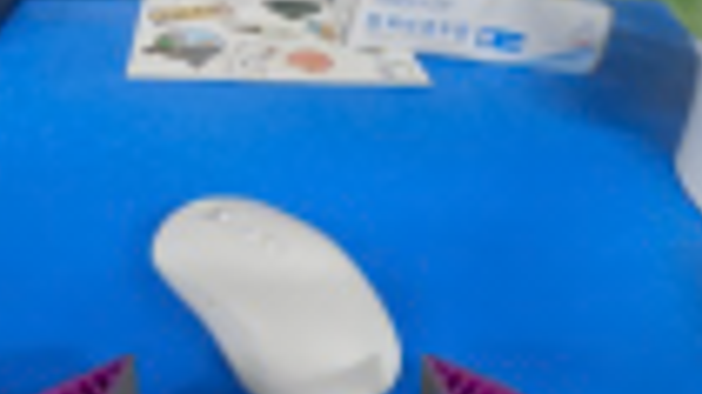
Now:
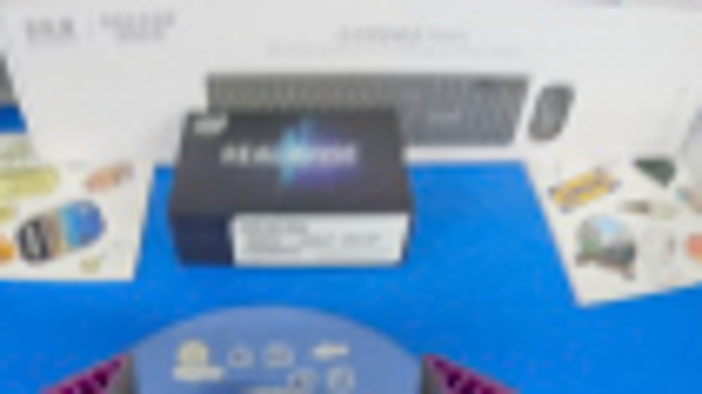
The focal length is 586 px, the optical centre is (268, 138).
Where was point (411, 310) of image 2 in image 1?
out of view
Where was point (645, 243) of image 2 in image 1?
[234, 48]
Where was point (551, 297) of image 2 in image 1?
[109, 75]
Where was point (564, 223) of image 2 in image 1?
[152, 28]
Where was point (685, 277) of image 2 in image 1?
[269, 74]
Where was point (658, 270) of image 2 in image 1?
[237, 66]
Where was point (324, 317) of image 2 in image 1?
out of view
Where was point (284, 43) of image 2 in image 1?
out of view
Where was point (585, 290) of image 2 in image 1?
[139, 68]
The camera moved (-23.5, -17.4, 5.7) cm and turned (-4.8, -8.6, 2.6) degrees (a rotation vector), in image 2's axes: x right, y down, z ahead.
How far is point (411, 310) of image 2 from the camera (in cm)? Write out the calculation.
Match in image 1: out of view, so can't triangulate
Estimated depth ≈ 33.3 cm
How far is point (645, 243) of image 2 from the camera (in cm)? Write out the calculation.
Match in image 1: (234, 48)
Lens distortion: too large to triangulate
Estimated depth ≈ 35.0 cm
